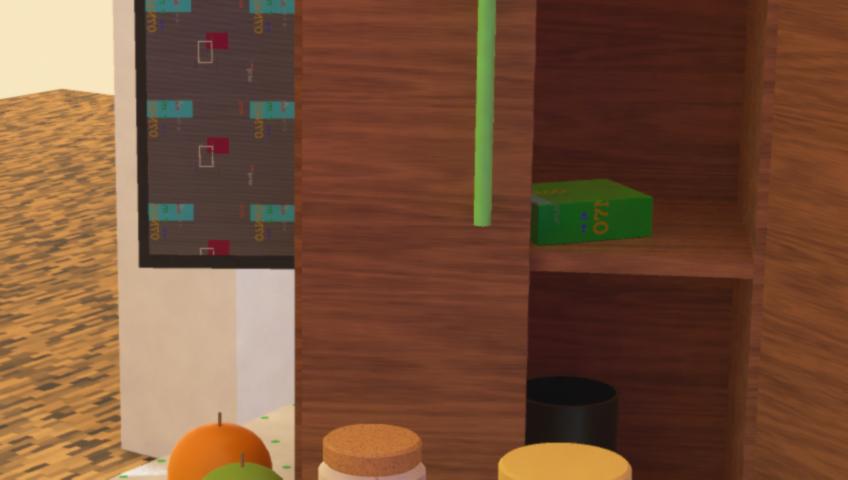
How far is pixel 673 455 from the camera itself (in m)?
1.532

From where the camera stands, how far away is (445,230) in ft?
4.263

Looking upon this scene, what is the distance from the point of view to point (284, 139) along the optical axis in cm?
163.2

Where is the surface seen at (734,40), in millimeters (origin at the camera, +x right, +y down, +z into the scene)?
(226, -145, 1458)

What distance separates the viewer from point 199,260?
65.11 inches

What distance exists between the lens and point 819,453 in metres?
1.271

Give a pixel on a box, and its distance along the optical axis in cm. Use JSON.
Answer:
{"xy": [588, 212], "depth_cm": 133.7}

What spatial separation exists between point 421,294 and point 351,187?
8.4 centimetres

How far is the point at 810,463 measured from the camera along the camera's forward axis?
4.196ft

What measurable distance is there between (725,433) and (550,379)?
152 mm

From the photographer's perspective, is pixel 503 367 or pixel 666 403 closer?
pixel 503 367

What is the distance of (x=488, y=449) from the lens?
4.362ft

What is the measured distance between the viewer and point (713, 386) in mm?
1517

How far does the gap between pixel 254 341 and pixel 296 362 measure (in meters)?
2.124

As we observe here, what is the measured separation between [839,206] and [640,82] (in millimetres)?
275

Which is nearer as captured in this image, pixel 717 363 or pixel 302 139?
pixel 302 139

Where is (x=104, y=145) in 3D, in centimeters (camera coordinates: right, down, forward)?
(-104.7, -31.0, 657.7)

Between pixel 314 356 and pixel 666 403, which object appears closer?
pixel 314 356
